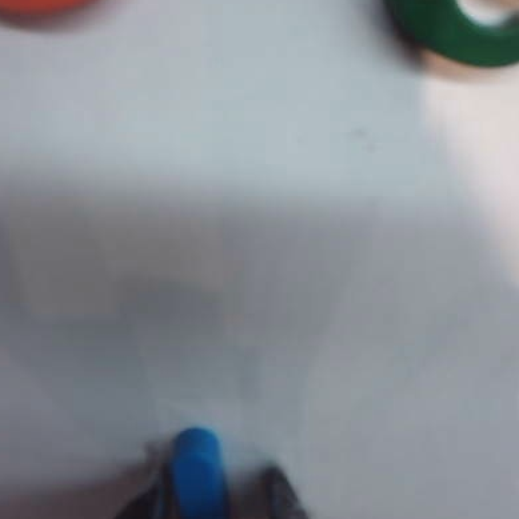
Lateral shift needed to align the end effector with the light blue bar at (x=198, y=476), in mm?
left 1
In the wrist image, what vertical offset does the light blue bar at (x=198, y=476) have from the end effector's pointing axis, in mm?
up 13
